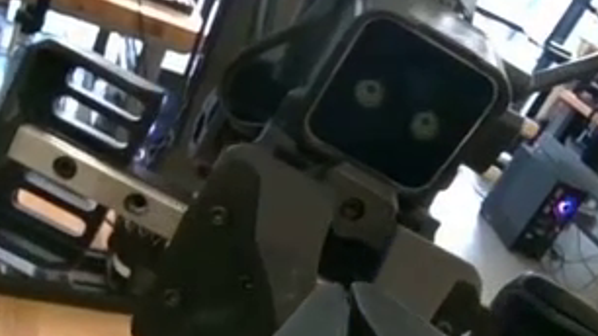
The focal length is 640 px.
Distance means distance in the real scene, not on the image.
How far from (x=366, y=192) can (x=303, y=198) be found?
27mm

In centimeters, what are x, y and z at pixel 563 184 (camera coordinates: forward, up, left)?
(337.9, -9.0, -140.8)

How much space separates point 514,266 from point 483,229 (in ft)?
1.15

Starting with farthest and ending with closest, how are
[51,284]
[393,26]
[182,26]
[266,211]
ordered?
[182,26]
[51,284]
[393,26]
[266,211]

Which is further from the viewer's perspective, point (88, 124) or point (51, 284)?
point (51, 284)

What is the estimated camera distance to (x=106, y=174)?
0.543 ft

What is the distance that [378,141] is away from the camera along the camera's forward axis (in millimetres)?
181

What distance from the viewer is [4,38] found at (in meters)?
2.66

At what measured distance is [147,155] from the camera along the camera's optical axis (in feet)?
0.59

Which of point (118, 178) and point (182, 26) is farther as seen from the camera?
point (182, 26)

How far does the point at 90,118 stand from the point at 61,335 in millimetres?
437

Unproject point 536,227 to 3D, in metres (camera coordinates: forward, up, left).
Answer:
(3.480, -0.329, -1.305)

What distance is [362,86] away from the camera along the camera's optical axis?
0.18 m

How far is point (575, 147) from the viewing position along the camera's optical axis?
373.6cm

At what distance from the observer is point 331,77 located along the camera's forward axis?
0.581 ft

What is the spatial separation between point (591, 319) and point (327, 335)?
120 mm

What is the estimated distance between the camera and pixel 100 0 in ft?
4.65

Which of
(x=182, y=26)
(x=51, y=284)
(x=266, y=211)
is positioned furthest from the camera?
(x=182, y=26)

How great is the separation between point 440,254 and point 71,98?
0.11 metres

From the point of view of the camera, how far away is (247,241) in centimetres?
15.0

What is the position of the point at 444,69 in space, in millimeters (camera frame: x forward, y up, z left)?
(173, 26, -39)

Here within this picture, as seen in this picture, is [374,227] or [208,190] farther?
[374,227]

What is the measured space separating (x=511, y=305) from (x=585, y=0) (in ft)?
15.22
